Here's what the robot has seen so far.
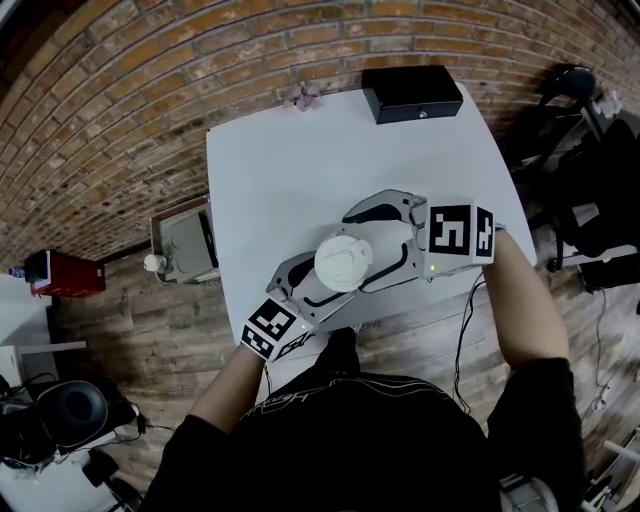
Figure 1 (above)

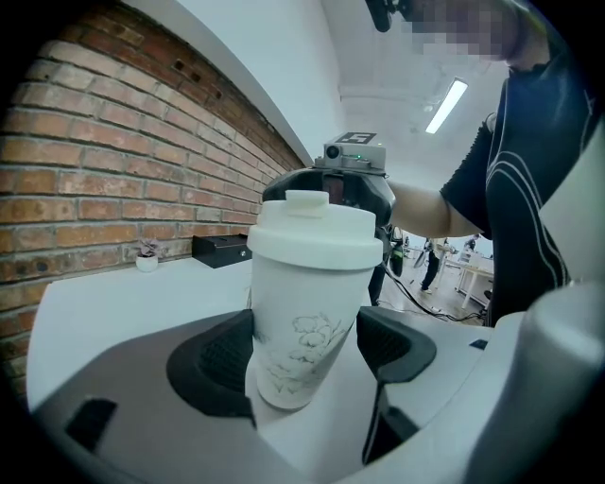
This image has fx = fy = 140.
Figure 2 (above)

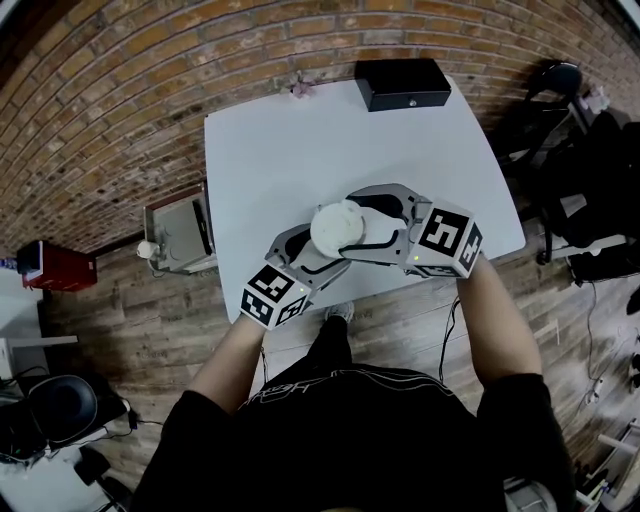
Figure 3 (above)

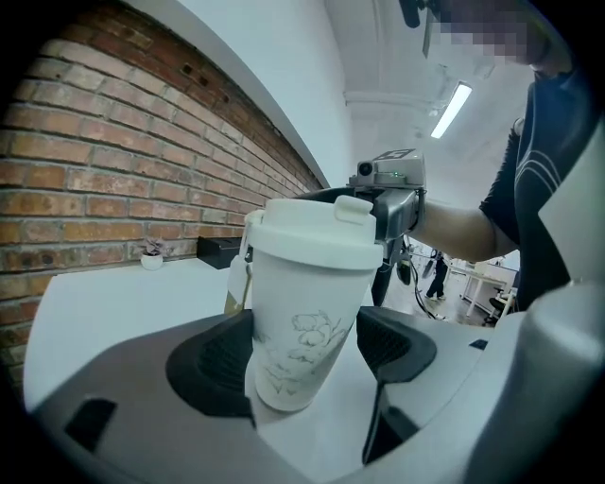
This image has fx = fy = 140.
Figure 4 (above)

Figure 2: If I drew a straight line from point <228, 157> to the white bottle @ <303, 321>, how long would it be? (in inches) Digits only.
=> 25.4
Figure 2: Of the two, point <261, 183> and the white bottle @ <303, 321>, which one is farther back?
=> point <261, 183>
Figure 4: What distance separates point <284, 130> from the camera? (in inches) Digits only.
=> 25.0
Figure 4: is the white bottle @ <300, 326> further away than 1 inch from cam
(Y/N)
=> Y
